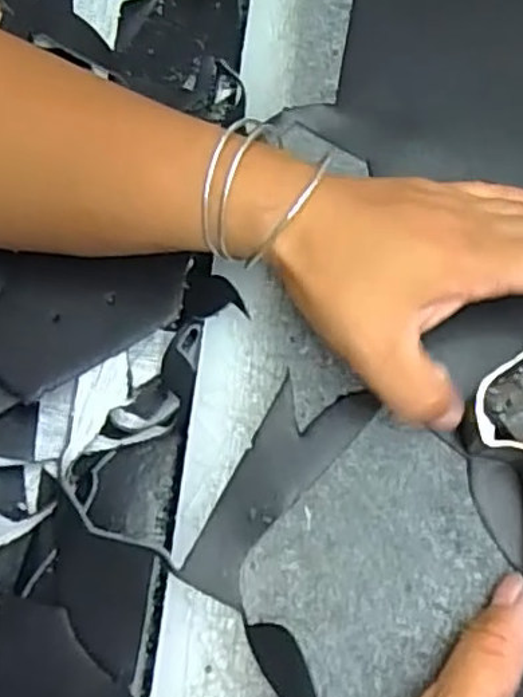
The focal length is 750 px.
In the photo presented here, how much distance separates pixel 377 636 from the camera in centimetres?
31.1

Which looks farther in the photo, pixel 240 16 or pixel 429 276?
pixel 240 16

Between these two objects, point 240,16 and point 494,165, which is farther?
point 240,16

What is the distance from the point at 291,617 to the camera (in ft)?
1.03

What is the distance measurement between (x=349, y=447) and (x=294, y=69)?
0.20 m

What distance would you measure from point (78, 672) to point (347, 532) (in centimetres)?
11.8

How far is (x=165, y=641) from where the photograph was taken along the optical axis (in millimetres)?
313

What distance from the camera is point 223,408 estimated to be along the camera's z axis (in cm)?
33.7

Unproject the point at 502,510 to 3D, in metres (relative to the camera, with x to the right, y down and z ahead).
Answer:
(0.100, 0.064, 0.322)

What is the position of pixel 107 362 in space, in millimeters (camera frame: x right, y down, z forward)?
(-69, 4, 352)

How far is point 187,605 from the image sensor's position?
31.6cm

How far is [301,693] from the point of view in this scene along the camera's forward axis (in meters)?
0.30

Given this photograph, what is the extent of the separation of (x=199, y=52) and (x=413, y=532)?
0.29 m

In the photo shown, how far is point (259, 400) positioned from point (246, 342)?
0.03m

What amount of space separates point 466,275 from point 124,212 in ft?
0.47

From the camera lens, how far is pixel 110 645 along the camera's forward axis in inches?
13.42

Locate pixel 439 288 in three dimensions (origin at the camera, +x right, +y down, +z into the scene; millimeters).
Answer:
(70, -25, 293)

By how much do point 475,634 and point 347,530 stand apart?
61 millimetres

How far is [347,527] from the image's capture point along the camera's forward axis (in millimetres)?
323

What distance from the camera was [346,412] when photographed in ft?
1.10

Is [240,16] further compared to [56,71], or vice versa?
[240,16]

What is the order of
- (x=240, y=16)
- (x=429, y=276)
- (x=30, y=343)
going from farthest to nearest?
1. (x=240, y=16)
2. (x=30, y=343)
3. (x=429, y=276)

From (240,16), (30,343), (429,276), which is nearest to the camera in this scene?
(429,276)
